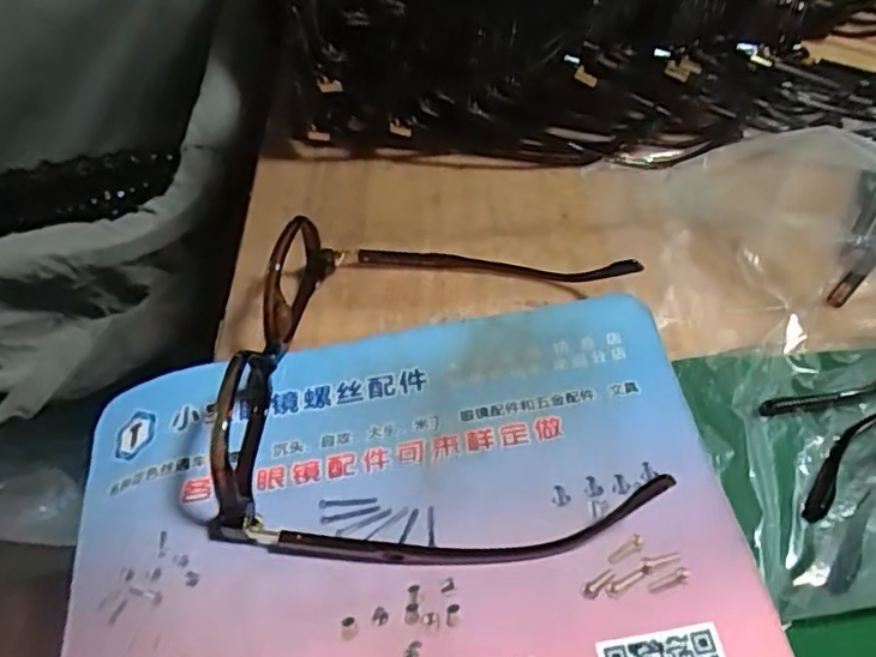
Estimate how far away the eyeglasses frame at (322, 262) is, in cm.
27.8
